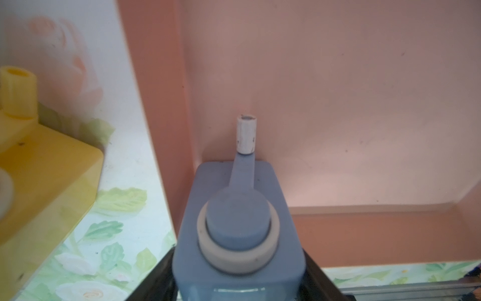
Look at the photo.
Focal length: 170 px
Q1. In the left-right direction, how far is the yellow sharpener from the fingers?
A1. left 10 cm

